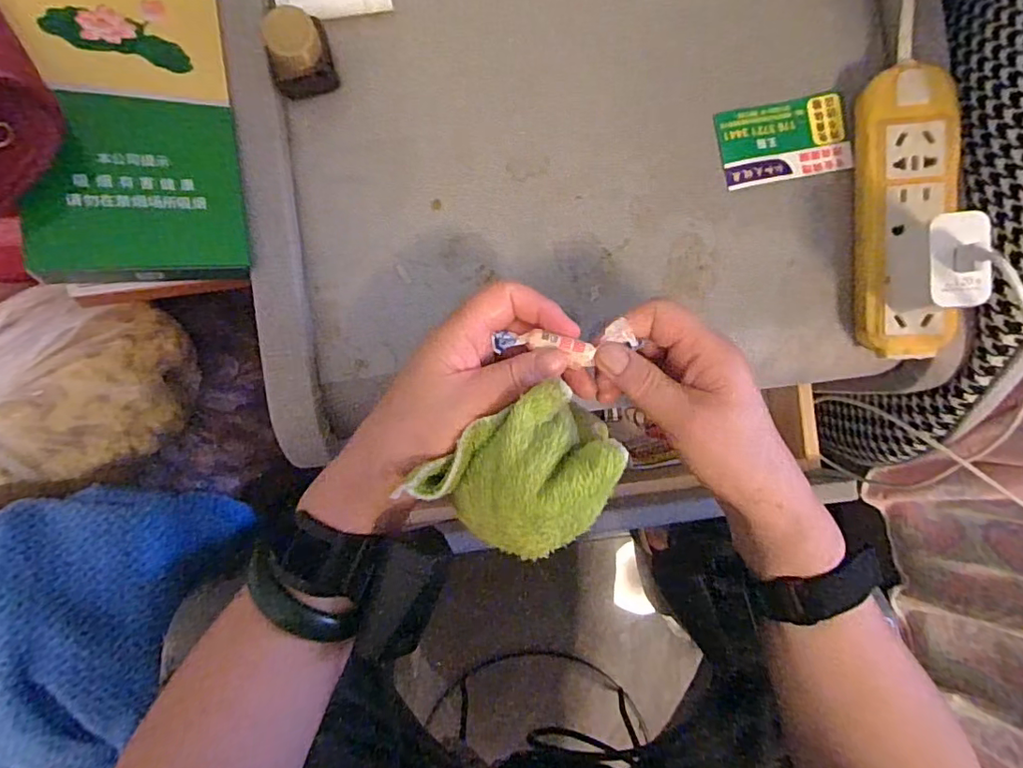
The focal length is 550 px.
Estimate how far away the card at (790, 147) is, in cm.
37.1
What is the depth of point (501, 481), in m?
0.250
